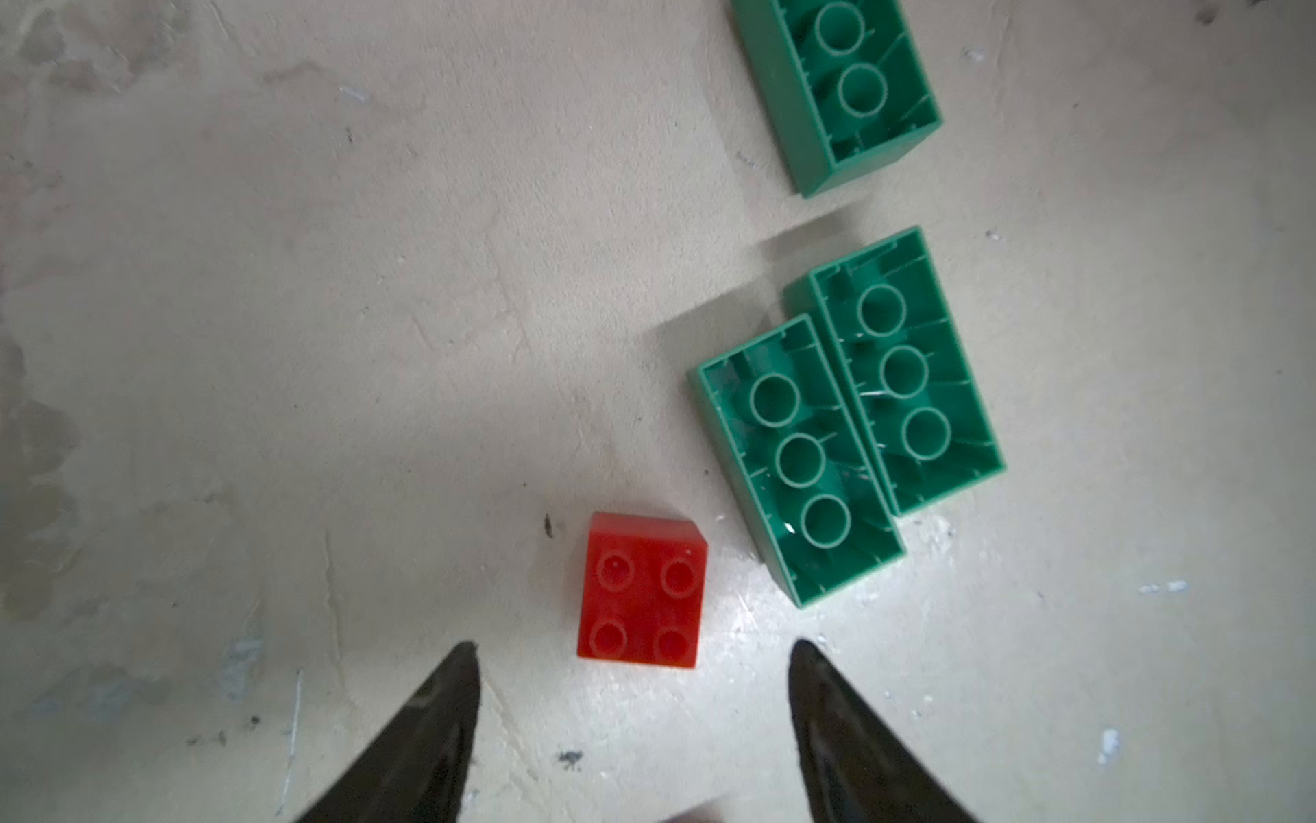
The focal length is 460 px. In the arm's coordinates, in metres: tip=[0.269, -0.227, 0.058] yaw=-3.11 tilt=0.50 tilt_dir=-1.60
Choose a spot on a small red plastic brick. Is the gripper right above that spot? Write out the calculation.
Small red plastic brick: at (641, 604)
Where the gripper would land: (625, 612)
Offset right in the image ≈ 0.005 m
Offset up in the image ≈ 0.002 m
Image right, in the arm's axes = (cos(yaw), sin(yaw)) = (cos(-3.11), sin(-3.11)) = (-1.000, -0.032)
Image up, in the arm's axes = (-sin(yaw), cos(yaw)) = (0.032, -1.000)
Move = offset right × image right + offset up × image up = 0.005 × (-1.000, -0.032) + 0.002 × (0.032, -1.000) = (-0.005, -0.002) m
Goal = tip + move = (0.269, -0.227) + (-0.005, -0.002) = (0.264, -0.229) m
Length of the move = √((-0.005)² + (-0.002)²) = 0.005 m
Lined up (within 0.02 m)? 0.005 < 0.02, so yes
